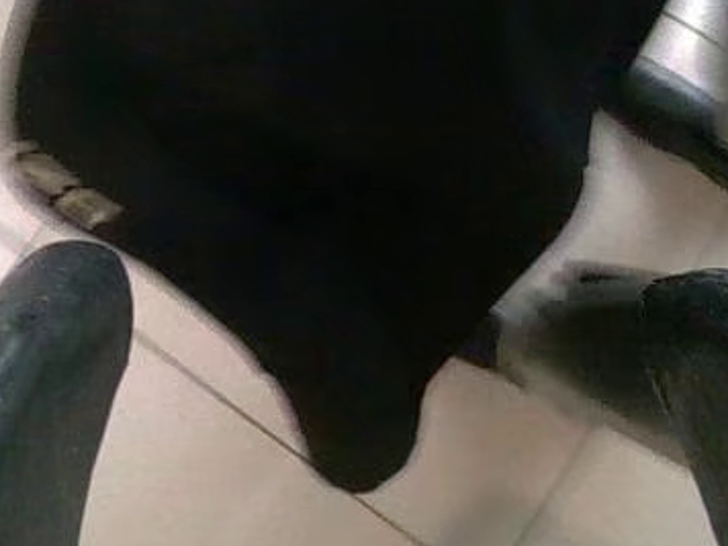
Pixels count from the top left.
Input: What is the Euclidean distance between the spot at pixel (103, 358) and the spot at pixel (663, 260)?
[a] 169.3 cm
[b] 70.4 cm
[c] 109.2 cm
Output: [b] 70.4 cm
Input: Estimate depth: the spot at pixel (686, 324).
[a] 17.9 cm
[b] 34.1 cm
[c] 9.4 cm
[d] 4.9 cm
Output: [c] 9.4 cm
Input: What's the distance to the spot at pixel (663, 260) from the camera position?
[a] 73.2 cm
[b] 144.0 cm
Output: [a] 73.2 cm
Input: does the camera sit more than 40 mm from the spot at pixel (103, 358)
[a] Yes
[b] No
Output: [a] Yes
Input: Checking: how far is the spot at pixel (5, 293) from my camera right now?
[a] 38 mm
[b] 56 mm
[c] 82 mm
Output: [c] 82 mm
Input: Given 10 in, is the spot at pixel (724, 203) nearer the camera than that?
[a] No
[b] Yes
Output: [a] No
